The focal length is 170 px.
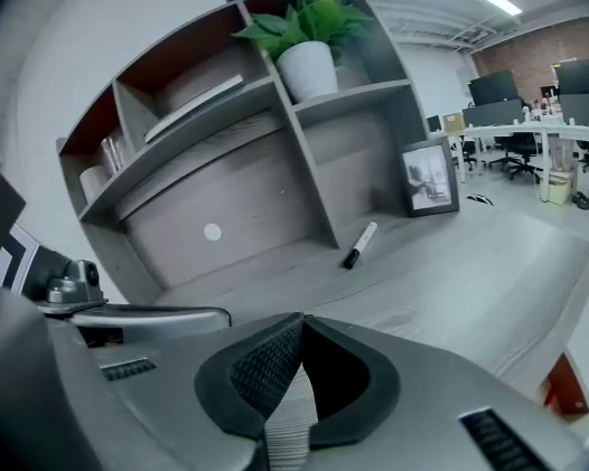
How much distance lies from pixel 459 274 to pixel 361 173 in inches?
12.87

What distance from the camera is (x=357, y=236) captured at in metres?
0.344

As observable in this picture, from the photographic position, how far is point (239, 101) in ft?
0.794

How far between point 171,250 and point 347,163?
0.566 m

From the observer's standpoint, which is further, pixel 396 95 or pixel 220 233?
pixel 220 233

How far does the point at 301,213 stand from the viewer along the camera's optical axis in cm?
43.3

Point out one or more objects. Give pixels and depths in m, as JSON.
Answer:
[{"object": "marker", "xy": [358, 244], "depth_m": 0.293}]

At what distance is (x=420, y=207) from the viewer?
29.8cm

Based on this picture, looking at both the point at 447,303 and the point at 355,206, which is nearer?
the point at 447,303

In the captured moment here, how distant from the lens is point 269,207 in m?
0.428

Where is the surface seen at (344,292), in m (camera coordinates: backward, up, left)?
(-0.226, -0.081, -0.069)

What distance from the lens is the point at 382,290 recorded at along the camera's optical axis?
0.654 feet

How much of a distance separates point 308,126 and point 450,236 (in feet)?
1.225

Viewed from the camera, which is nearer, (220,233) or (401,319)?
(401,319)

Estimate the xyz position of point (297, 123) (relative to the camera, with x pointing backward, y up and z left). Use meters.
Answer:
(-0.243, 0.182, -0.003)

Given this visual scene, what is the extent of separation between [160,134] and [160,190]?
0.671ft

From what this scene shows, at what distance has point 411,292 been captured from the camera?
0.571 feet

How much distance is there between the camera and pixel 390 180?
40.5cm
